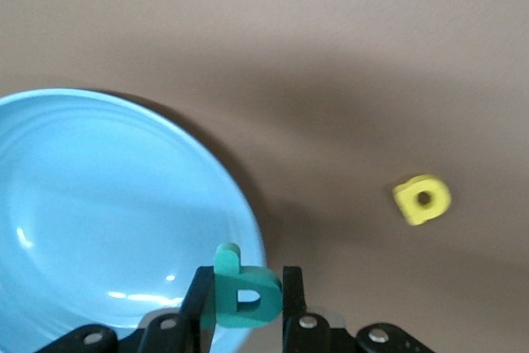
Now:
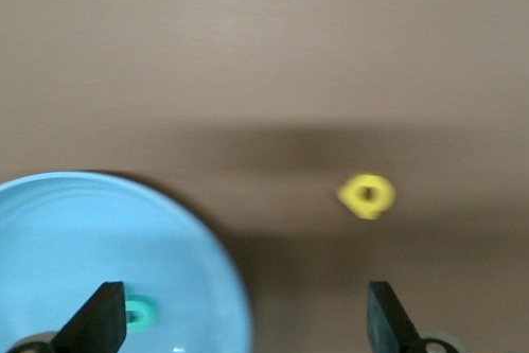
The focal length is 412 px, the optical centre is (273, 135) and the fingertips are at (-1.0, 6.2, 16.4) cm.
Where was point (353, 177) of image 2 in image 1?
[414, 177]
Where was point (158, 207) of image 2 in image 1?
[191, 153]
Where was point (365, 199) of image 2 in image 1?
[419, 204]
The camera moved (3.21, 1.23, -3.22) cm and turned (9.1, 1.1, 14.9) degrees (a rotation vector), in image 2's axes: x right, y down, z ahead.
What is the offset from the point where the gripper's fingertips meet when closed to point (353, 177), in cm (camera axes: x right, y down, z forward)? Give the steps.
Same point in image 1: (414, 177)
Lens distortion: small
Without the rotation = (414, 177) rotated by (-9.1, -1.1, -14.9) degrees = (423, 206)
Shift in x = 423 - 353 = 70 px
Pixels from centre = 423 - 273 = 150 px
Depth = (focal length * move right - pixels from centre * move ahead) / shift = (412 * 3.21 - 150 * (-3.22)) / 70 = (1322.52 - (-483)) / 70 = 1805.52 / 70 = 25.8 cm
Right of the camera = (x - centre x) * depth / focal length = (353 - 273) * 25.8 / 412 = 5.0 cm
Down from the camera = (y - centre y) * depth / focal length = (177 - 135) * 25.8 / 412 = 2.6 cm
Offset = (right, down, depth) - fingertips = (5.0, 2.6, 25.8) - (-1.0, 6.2, 16.4) = (6.0, -3.6, 9.4) cm
Between the fingers? no
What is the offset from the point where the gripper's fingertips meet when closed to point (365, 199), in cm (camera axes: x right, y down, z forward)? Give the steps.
Same point in image 1: (419, 204)
Lens distortion: small
Without the rotation = (419, 204) rotated by (-9.1, -1.1, -14.9) degrees = (437, 231)
Shift in x = 437 - 365 = 72 px
Pixels from centre = 437 - 273 = 164 px
Depth = (focal length * move right - pixels from centre * move ahead) / shift = (412 * 3.21 - 164 * (-3.22)) / 72 = (1322.52 - (-528.08)) / 72 = 1850.6 / 72 = 25.7 cm
Right of the camera = (x - centre x) * depth / focal length = (365 - 273) * 25.7 / 412 = 5.7 cm
Down from the camera = (y - centre y) * depth / focal length = (199 - 135) * 25.7 / 412 = 4.0 cm
Offset = (right, down, depth) - fingertips = (5.7, 4.0, 25.7) - (-1.0, 6.2, 16.4) = (6.7, -2.2, 9.3) cm
Between the fingers? no
